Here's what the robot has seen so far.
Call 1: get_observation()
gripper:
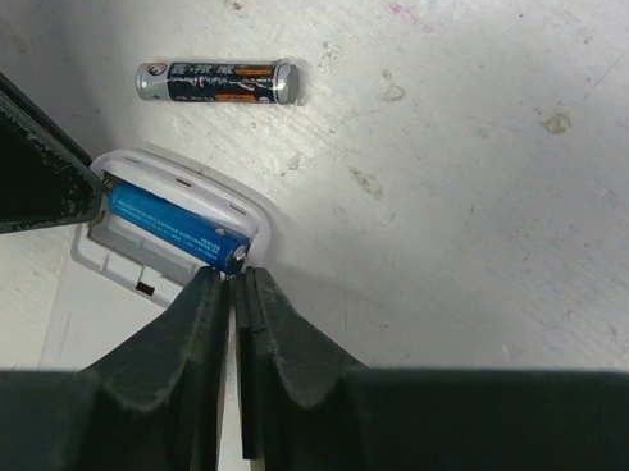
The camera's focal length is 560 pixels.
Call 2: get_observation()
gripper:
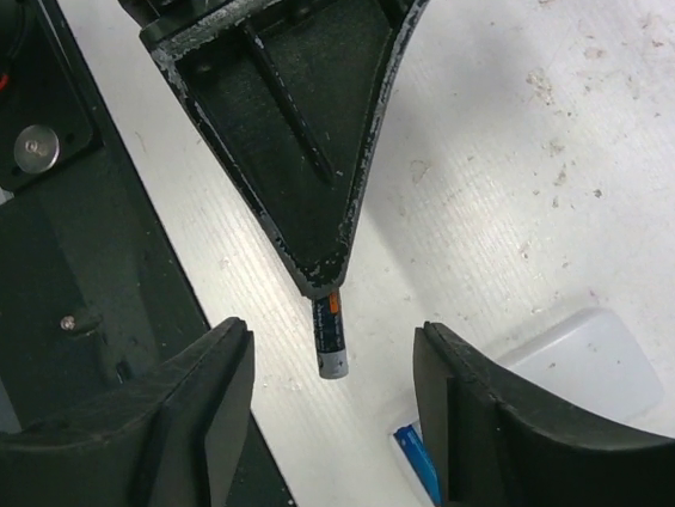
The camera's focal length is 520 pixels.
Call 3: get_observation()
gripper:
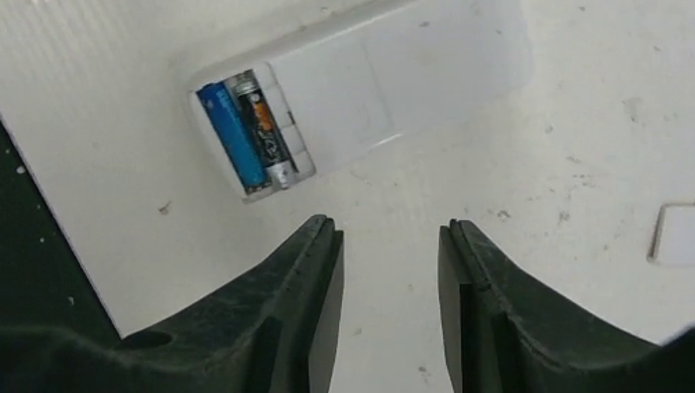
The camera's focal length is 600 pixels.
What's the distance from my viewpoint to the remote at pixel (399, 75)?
around 22.6cm

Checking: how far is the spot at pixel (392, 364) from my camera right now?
around 30.4cm

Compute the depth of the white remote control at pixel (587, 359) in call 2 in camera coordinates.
around 25.0cm

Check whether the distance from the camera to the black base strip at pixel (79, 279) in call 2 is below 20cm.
no

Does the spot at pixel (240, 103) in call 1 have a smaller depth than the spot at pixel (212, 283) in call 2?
yes

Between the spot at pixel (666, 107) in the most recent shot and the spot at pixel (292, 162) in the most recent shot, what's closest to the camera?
the spot at pixel (292, 162) in the most recent shot

